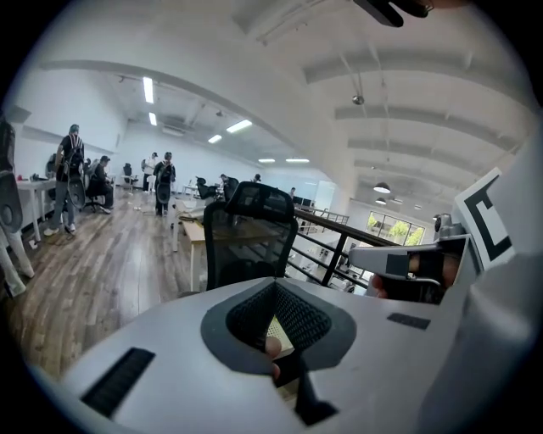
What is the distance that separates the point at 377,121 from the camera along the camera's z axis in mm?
2361

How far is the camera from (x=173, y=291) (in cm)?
104.4

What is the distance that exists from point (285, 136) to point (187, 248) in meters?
2.536

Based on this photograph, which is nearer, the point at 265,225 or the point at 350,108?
the point at 265,225

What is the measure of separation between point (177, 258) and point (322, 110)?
4224 mm

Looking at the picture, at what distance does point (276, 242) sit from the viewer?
0.743 meters

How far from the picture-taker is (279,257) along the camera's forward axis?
2.482ft

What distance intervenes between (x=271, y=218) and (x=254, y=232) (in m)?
0.122

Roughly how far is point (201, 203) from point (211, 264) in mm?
899

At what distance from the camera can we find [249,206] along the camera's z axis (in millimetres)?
650

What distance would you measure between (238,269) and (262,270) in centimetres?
14.1

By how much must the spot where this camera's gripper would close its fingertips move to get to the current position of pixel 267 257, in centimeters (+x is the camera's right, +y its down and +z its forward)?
(-3.4, 19.1, 61.4)

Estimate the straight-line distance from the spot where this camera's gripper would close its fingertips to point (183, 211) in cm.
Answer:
132.8

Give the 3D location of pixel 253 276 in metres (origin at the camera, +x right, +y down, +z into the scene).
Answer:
(-0.106, 0.349, 0.685)

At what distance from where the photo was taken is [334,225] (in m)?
1.079

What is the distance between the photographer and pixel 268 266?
0.727 meters

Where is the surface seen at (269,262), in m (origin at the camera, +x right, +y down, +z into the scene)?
(-0.016, 0.277, 0.729)

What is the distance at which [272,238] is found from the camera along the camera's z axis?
73.3cm

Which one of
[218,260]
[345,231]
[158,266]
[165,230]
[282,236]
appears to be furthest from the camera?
[165,230]

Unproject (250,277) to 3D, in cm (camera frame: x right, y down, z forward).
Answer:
(-12.0, 35.1, 67.8)

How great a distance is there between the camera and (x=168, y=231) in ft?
6.900

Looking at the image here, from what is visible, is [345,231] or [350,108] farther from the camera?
[350,108]

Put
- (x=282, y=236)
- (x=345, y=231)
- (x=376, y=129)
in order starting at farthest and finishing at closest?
(x=376, y=129) > (x=345, y=231) > (x=282, y=236)

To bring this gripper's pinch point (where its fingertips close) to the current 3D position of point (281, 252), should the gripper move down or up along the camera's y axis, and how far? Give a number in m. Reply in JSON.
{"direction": "down", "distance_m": 0.171}

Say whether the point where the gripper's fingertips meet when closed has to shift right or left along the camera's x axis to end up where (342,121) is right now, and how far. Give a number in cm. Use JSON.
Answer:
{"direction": "right", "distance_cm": 197.9}

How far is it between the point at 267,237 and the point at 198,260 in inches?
18.80

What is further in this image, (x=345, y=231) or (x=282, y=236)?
(x=345, y=231)
